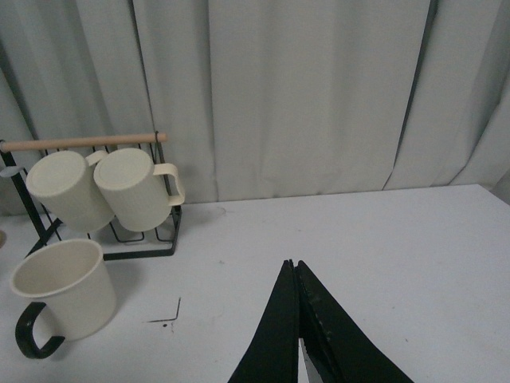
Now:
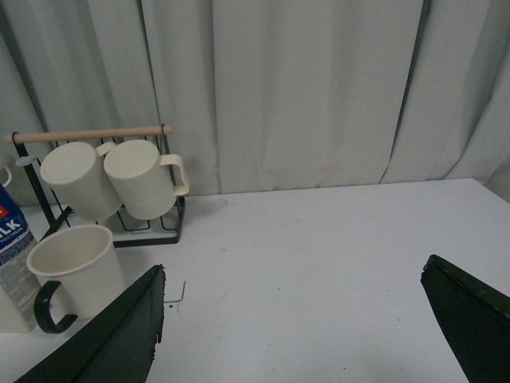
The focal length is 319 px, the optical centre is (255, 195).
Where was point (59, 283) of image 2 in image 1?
[44, 305]
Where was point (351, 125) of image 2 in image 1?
[353, 131]
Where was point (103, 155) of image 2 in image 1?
[94, 164]
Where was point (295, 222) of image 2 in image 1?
[296, 232]
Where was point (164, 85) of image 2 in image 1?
[158, 90]
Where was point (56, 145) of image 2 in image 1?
[45, 153]
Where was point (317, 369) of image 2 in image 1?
out of view
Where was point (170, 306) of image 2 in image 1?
[164, 325]
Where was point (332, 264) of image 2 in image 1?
[335, 278]
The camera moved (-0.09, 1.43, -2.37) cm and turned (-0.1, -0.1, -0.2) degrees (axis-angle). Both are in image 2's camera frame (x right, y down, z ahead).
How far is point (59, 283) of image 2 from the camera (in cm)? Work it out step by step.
Match in image 1: (44, 305)
Lens distortion: small
With the camera's turn undone = (44, 305) rotated by (0.1, 0.1, 0.2) degrees = (45, 304)
Shift in y = 304 - 283 = 21 px
Pixels from centre = 304 - 195 = 109 px
Depth = (focal length * move down - pixels from centre * move ahead) / shift = (319 * 1.43 - 109 * (-2.37)) / 21 = (456.17 - (-258.33)) / 21 = 714.5 / 21 = 34.0 cm
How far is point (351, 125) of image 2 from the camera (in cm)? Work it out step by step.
Match in image 1: (353, 131)
Lens distortion: small
With the camera's turn undone = (353, 131) rotated by (0.1, 0.1, 0.2) degrees = (354, 131)
Shift in y = 131 - 125 = 6 px, too small to triangulate
Depth by eye: about 57.6 cm
